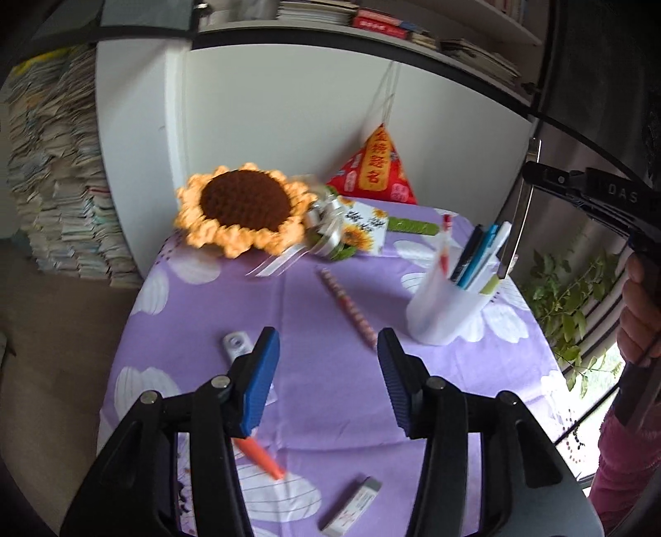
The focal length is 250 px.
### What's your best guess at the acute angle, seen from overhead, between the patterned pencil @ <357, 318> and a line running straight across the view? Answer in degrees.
60 degrees

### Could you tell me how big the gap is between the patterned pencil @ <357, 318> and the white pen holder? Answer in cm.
4 centimeters

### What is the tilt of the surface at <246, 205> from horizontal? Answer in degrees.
38 degrees

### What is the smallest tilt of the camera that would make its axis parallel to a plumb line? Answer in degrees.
47 degrees

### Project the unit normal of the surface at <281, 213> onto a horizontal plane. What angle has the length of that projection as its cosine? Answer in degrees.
36 degrees

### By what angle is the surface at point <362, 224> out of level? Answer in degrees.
9 degrees

